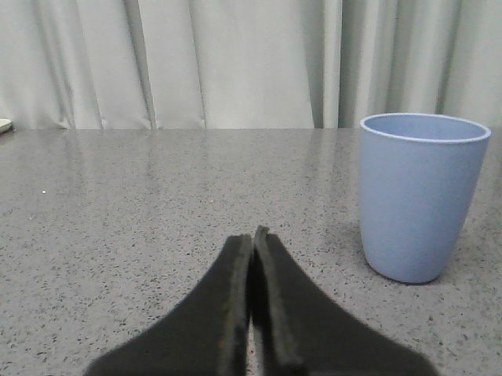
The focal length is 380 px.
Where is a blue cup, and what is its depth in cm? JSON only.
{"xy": [420, 196], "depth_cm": 23.4}
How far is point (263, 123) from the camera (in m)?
0.687
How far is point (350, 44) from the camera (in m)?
0.677
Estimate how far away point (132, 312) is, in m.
0.239
